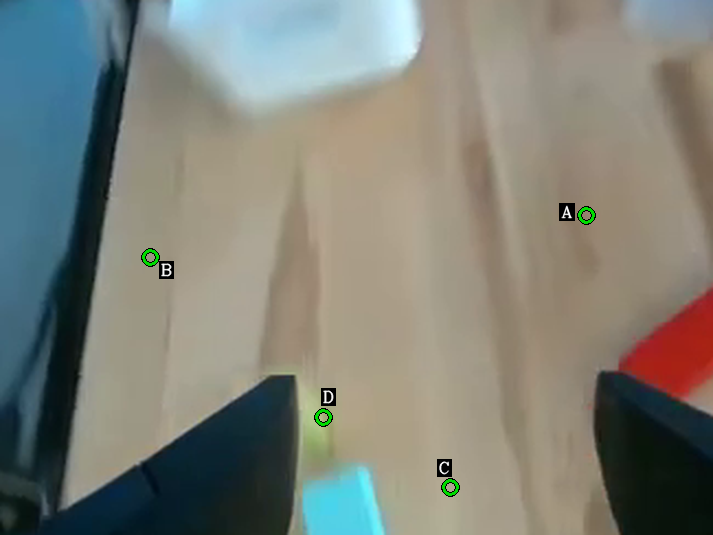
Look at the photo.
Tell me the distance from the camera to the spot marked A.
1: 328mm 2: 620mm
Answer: 1
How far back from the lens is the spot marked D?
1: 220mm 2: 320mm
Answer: 2
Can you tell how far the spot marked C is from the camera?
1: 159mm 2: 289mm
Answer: 2
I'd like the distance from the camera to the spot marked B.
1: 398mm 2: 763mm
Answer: 1
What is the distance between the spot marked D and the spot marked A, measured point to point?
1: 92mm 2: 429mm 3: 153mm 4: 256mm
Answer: 3
